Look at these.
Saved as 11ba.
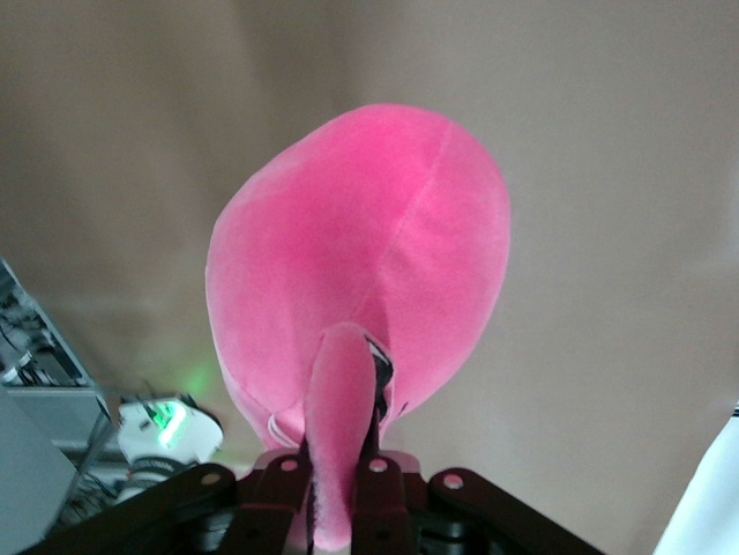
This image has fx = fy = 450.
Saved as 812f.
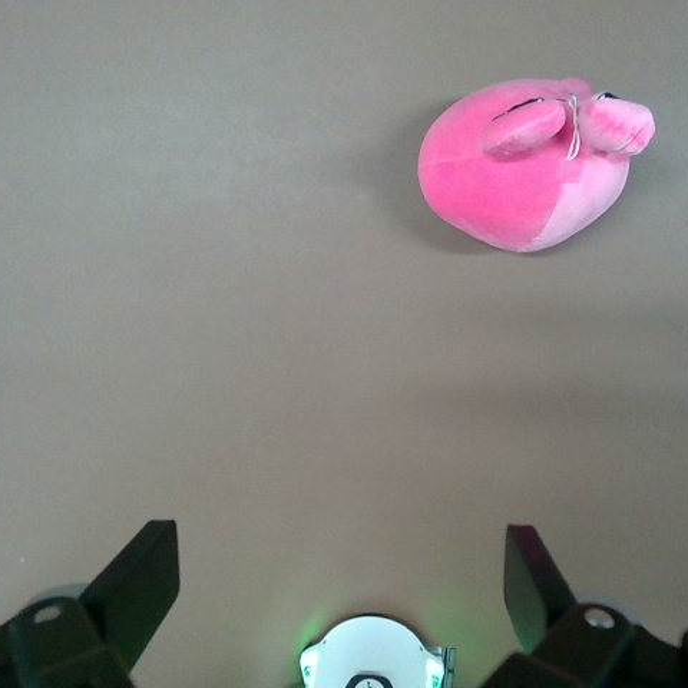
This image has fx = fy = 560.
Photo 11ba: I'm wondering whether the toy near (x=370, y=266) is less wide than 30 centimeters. Yes.
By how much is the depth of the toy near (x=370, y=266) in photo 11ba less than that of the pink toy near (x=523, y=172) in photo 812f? 27.2 centimeters.
